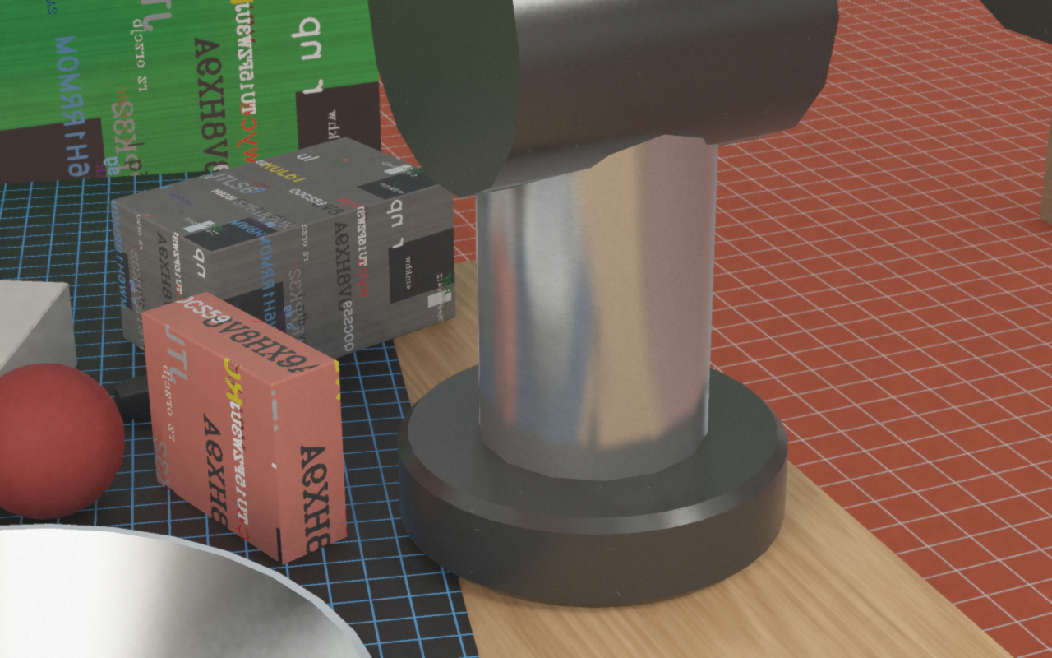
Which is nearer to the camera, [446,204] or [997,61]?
[446,204]

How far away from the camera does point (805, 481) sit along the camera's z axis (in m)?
0.759

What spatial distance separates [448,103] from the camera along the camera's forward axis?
639 mm

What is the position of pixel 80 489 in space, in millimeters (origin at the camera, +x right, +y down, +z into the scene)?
(-159, 57, 713)

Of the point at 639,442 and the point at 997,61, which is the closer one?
the point at 639,442

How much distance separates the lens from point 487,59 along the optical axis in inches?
23.94

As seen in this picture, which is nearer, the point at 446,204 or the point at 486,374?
the point at 486,374

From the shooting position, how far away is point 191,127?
1173mm

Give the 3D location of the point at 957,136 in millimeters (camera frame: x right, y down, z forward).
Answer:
(639, -285, 2962)

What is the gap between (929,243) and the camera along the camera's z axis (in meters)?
2.583

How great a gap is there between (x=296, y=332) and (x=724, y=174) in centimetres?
202.7

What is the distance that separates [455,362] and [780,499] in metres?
0.196

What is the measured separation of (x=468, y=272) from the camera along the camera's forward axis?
37.19 inches

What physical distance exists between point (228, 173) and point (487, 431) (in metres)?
0.231

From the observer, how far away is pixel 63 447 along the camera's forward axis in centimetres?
70.4

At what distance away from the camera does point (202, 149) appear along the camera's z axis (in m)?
1.181

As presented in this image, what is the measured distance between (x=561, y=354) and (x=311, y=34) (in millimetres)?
560
